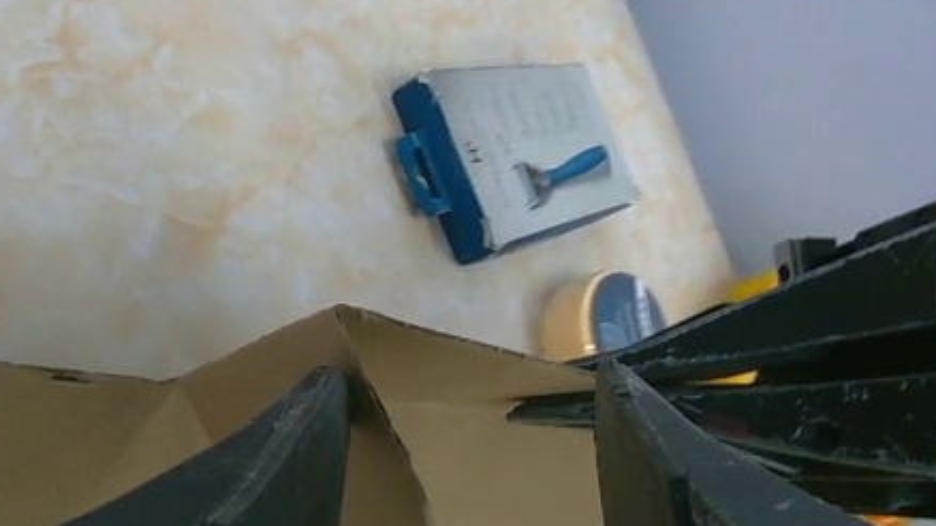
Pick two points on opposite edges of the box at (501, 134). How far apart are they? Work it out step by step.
Physical size ≈ 11.6 cm
Edge pixels: (476, 68), (541, 238)
Apparent size = √((541 − 476)² + (238 − 68)²) = 182 px
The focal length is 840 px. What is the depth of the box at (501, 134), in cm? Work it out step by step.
Depth = focal length × physical size ÷ apparent size = 840 × 11.6 ÷ 182 = 53.5 cm
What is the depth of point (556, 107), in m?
0.59
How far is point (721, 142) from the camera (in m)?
0.84
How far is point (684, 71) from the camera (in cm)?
85.4
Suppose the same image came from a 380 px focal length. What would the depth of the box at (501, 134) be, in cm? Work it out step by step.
Depth = focal length × physical size ÷ apparent size = 380 × 11.6 ÷ 182 = 24.2 cm
